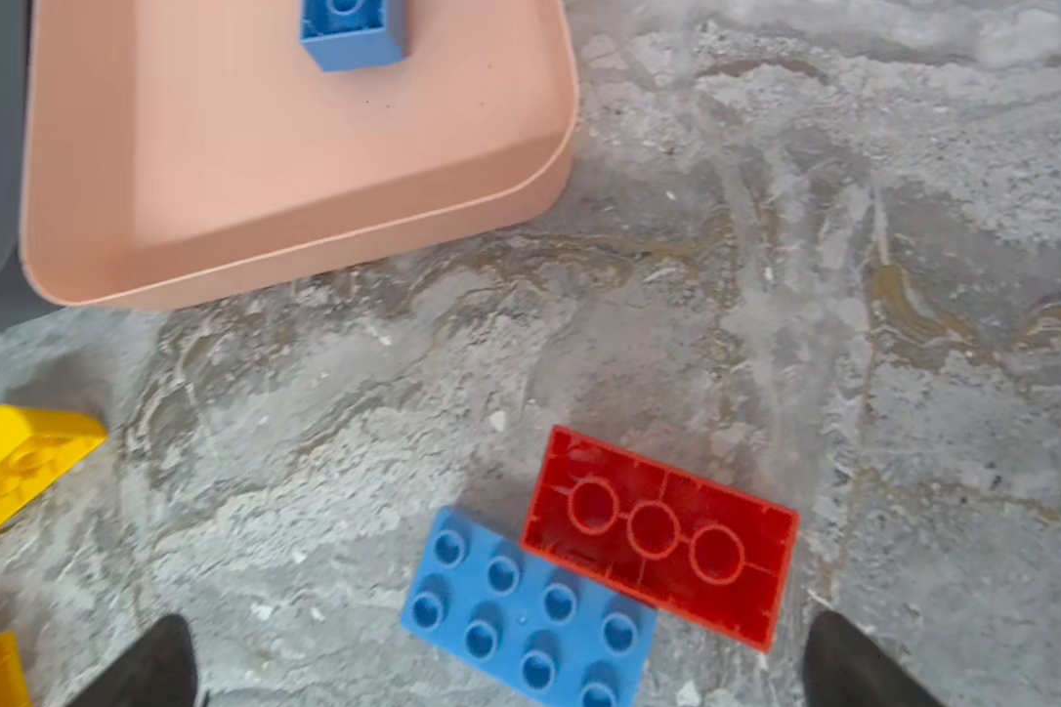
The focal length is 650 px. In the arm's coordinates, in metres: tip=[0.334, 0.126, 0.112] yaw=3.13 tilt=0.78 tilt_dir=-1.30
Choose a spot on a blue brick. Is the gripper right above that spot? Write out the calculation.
Blue brick: at (506, 611)
Spot straight below the gripper: (571, 571)
Gap right in the image ≈ -0.019 m
Gap up in the image ≈ -0.010 m
Image right, in the arm's axes = (cos(yaw), sin(yaw)) = (cos(3.13), sin(3.13)) = (-1.000, 0.012)
Image up, in the arm's axes = (-sin(yaw), cos(yaw)) = (-0.012, -1.000)
Move = gap right · image right + gap up · image up = -0.019 · (-1.000, 0.012) + (-0.010) · (-0.012, -1.000) = (0.019, 0.010) m
Goal = tip + move = (0.334, 0.126) + (0.019, 0.010) = (0.353, 0.136) m
Length of the move = √(0.019² + 0.010²) = 0.021 m
Lined up (within 0.02 m)? 0.021 ≥ 0.02, so no
